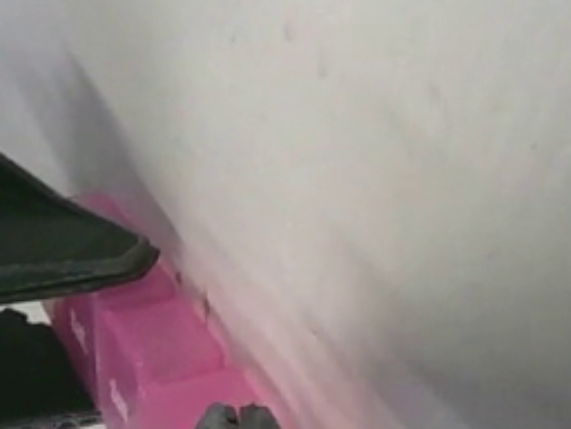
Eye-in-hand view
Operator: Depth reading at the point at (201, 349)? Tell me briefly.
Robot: It's about 203 millimeters away.
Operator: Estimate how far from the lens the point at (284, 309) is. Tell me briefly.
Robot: Close to 178 millimeters.
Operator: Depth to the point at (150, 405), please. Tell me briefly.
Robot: Its depth is about 189 millimeters.
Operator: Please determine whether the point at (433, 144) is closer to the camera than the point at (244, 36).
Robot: yes
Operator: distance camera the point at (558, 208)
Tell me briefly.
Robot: About 110 millimeters.
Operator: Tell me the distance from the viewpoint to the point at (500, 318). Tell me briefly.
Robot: The camera is 122 millimeters from the point at (500, 318).
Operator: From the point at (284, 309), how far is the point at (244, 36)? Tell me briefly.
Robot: Around 54 millimeters.
